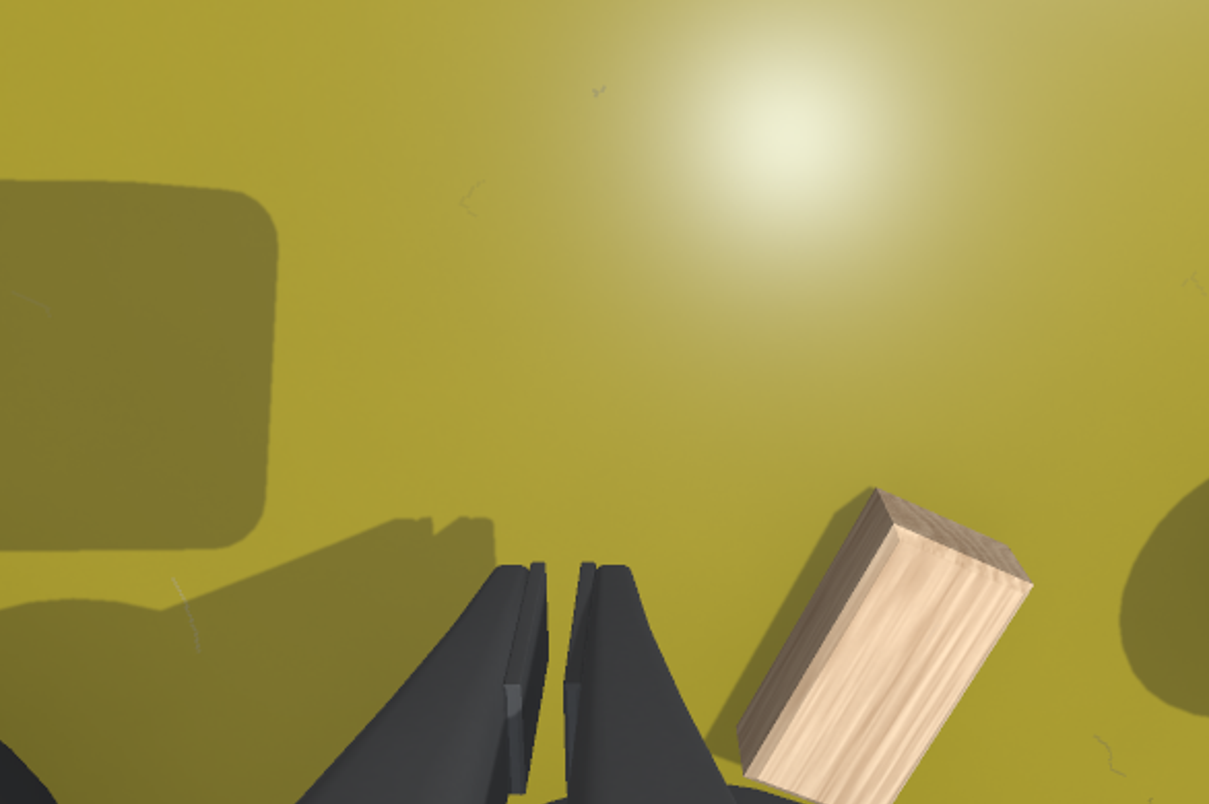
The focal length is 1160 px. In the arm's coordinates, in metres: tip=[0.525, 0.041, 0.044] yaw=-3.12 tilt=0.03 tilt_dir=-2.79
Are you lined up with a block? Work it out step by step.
Block: pixel (879, 658)
Spot straight below the gripper: (580, 455)
Error right in the picture ~ 0.039 m
Error up in the picture ~ -0.024 m
Picture right, in the arm's axes = (cos(yaw), sin(yaw)) = (cos(-3.12), sin(-3.12)) = (-1.000, -0.022)
Picture up, in the arm's axes = (-sin(yaw), cos(yaw)) = (0.022, -1.000)
Move = error right * picture right + error up * picture up = 0.039 * (-1.000, -0.022) + (-0.024) * (0.022, -1.000) = (-0.040, 0.023) m
New position = tip + move = (0.525, 0.041) + (-0.040, 0.023) = (0.485, 0.064) m
Distance to move = sqrt((-0.040)**2 + 0.023**2) = 0.046 m
Lined up (within 0.02 m)? 0.046 >= 0.02, so no
